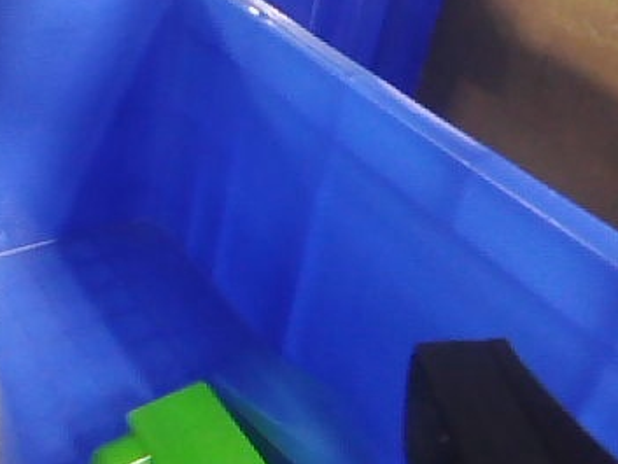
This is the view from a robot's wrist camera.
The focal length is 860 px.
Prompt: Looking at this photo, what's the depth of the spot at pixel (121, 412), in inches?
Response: approx. 15.3 in

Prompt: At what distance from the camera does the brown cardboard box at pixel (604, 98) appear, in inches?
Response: approx. 18.9 in

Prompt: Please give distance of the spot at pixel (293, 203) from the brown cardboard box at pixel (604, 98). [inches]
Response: approx. 7.5 in

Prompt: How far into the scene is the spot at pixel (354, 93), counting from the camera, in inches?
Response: approx. 13.8 in

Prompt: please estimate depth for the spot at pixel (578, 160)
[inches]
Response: approx. 19.8 in

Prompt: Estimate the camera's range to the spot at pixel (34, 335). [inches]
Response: approx. 16.3 in

